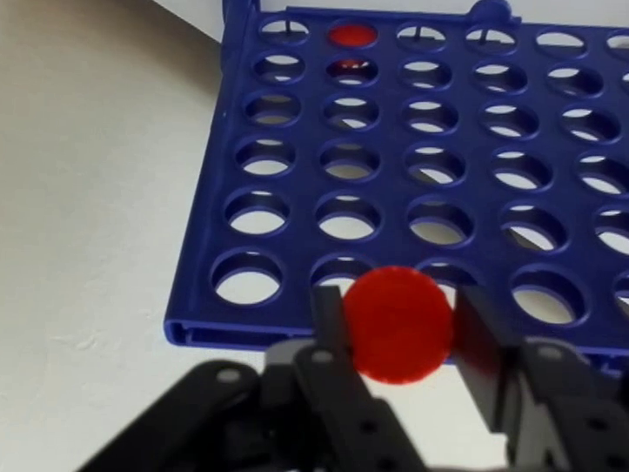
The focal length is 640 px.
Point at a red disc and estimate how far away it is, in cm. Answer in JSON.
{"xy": [398, 310], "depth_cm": 16.7}
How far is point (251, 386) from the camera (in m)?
0.12
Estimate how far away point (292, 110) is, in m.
0.29
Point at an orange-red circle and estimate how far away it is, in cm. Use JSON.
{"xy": [351, 36], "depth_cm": 31.9}
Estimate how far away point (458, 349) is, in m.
0.16
